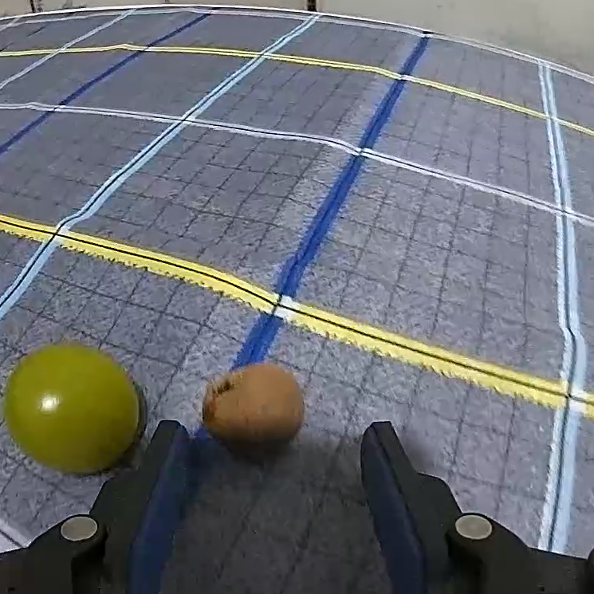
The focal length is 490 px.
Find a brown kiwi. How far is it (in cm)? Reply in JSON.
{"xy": [254, 407], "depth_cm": 12.1}
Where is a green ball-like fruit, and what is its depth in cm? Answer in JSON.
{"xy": [72, 407], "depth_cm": 11.3}
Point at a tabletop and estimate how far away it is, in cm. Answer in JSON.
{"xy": [436, 211], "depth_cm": 20.1}
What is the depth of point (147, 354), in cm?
15.7
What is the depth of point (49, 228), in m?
0.203
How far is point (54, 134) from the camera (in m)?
0.266
